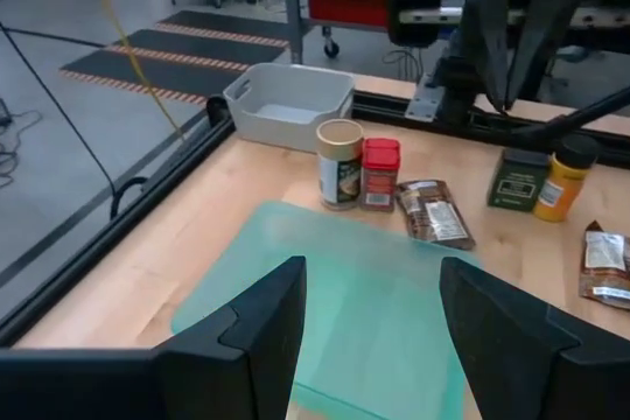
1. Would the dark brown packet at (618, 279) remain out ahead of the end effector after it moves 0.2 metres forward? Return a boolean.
true
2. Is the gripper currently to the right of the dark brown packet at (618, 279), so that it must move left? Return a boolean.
false
